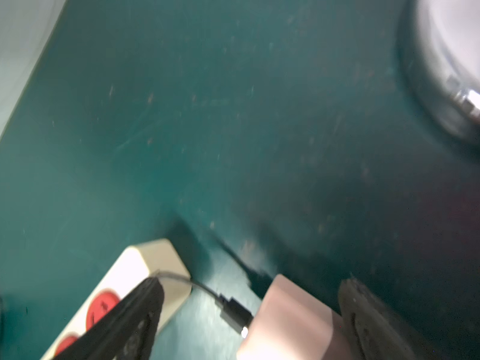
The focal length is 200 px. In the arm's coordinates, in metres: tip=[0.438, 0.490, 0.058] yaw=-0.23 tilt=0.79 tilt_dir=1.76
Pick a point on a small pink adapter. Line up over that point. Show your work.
Small pink adapter: at (289, 318)
Going straight down, the gripper lands at: (271, 274)
Offset right in the picture: about 0.019 m
Offset up in the picture: about -0.009 m
Picture right, in the arm's axes = (cos(yaw), sin(yaw)) = (cos(-0.23), sin(-0.23)) = (0.974, -0.228)
Picture up, in the arm's axes = (-sin(yaw), cos(yaw)) = (0.228, 0.974)
Move = offset right * picture right + offset up * picture up = 0.019 * (0.974, -0.228) + (-0.009) * (0.228, 0.974) = (0.016, -0.013) m
Target = tip + move = (0.438, 0.490) + (0.016, -0.013) = (0.454, 0.477) m
Distance to move = sqrt(0.016^2 + (-0.013)^2) = 0.021 m
Lined up before moving (within 0.02 m)? 0.021 >= 0.02, so no
